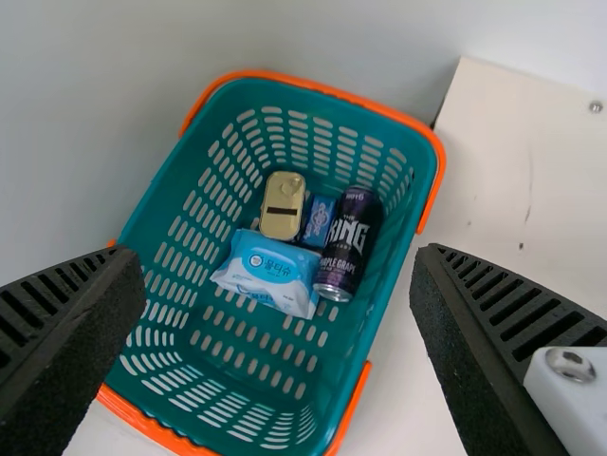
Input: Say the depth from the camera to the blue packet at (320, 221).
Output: That's 54.0 centimetres.
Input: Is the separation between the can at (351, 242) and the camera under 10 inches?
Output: no
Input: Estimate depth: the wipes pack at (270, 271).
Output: The camera is 49.6 centimetres from the wipes pack at (270, 271).
